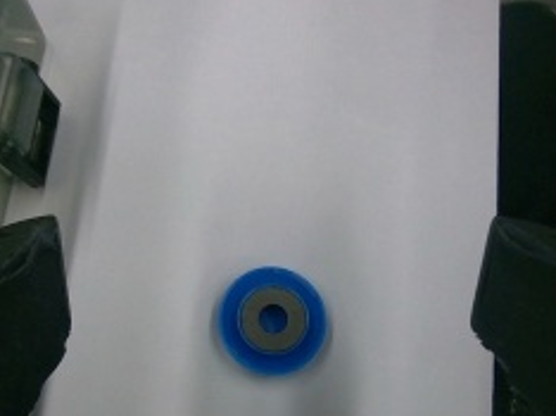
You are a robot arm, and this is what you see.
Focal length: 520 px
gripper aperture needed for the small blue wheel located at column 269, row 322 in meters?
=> 0.029 meters
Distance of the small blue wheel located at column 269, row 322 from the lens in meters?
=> 0.140 meters
